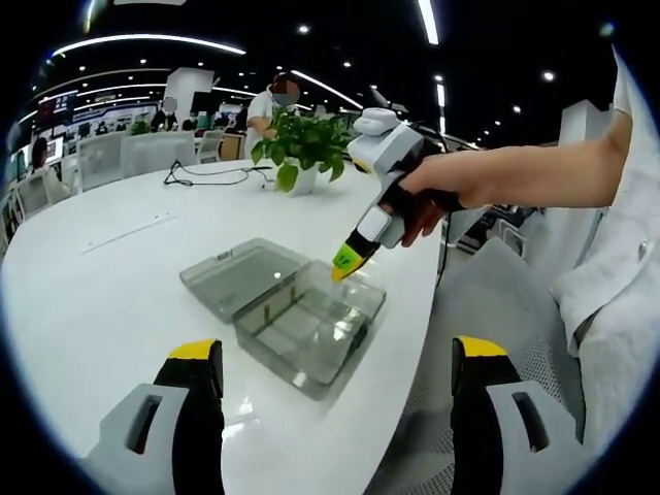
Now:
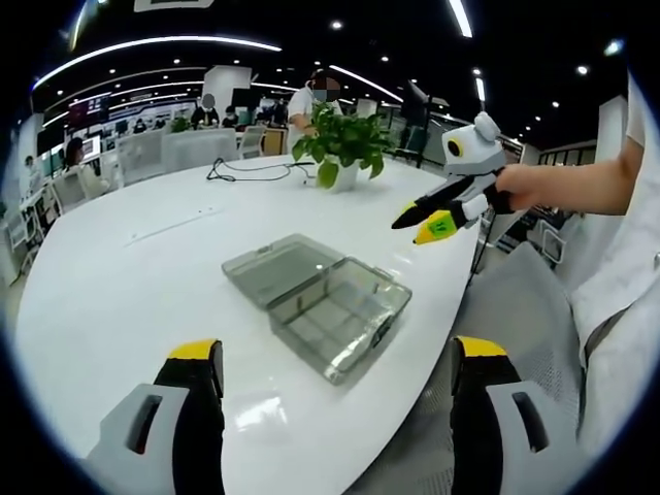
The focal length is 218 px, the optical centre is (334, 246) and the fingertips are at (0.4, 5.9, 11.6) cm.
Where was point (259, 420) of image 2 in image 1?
[241, 444]
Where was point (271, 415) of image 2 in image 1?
[253, 437]
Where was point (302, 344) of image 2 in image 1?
[275, 358]
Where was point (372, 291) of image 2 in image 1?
[342, 295]
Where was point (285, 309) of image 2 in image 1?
[251, 320]
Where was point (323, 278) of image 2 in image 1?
[289, 284]
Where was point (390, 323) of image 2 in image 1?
[366, 328]
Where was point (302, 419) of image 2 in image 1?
[287, 438]
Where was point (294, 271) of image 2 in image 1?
[257, 278]
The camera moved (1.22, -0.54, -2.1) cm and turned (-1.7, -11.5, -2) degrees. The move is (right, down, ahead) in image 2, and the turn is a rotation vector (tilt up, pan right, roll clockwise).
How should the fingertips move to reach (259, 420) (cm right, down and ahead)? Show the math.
Same point in image 1: (241, 444)
Lens distortion: too large to triangulate
Depth ≈ 15.0 cm
Right of the camera ≈ -7.2 cm
Down from the camera ≈ 16.8 cm
From the fingertips = (right, down, depth) - fingertips = (-7.2, 16.8, 15.0) - (0.4, 5.9, 11.6) = (-7.6, 10.9, 3.4) cm
If I closed now, would that point be between the fingertips? no
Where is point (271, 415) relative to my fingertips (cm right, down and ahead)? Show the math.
Same point in image 1: (253, 437)
Lens distortion: too large to triangulate
Depth ≈ 15.8 cm
Right of the camera ≈ -6.2 cm
Down from the camera ≈ 16.5 cm
From the fingertips = (right, down, depth) - fingertips = (-6.2, 16.5, 15.8) - (0.4, 5.9, 11.6) = (-6.6, 10.6, 4.2) cm
If I closed now, would that point be between the fingertips? no
